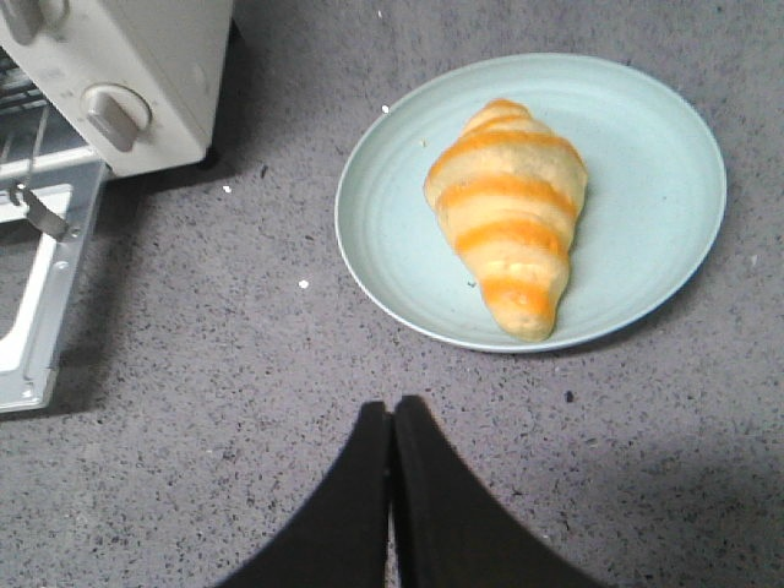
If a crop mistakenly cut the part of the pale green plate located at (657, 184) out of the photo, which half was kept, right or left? left
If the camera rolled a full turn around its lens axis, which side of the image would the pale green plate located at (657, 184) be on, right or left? right
